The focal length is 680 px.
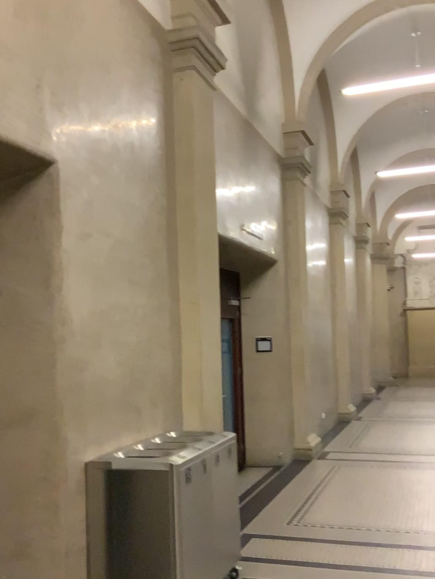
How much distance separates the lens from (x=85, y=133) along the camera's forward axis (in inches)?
165

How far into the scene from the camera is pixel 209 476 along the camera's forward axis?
14.4 feet

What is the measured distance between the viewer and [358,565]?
15.5 feet

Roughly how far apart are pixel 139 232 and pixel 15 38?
5.62ft

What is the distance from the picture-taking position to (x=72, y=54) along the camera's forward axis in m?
4.08

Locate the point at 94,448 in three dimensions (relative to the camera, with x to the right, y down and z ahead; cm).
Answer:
(-75, 97, 412)

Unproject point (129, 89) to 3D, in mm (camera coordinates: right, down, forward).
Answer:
(-630, -1437, 4868)

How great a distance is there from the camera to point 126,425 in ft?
14.9

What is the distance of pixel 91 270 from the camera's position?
164 inches

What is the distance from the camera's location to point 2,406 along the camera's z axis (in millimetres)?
3728

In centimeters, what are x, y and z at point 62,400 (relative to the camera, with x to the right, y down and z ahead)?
(-88, 63, 385)

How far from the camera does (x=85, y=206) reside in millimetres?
4134

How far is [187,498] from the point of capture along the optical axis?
12.8ft
